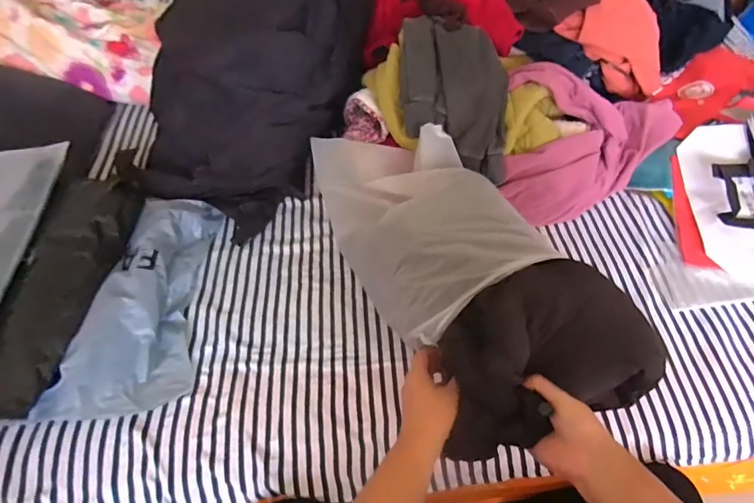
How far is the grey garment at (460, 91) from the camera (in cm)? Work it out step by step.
Endpoints: (405, 21), (500, 185)
Actual span ≈ 35.8 cm
Span in pixels = √((500 − 405)² + (185 − 21)²) = 190 px
Focal length ≈ 430 px
Distance from the camera = focal length × actual span ÷ span in pixels = 430 × 35.8 ÷ 190 = 81.0 cm
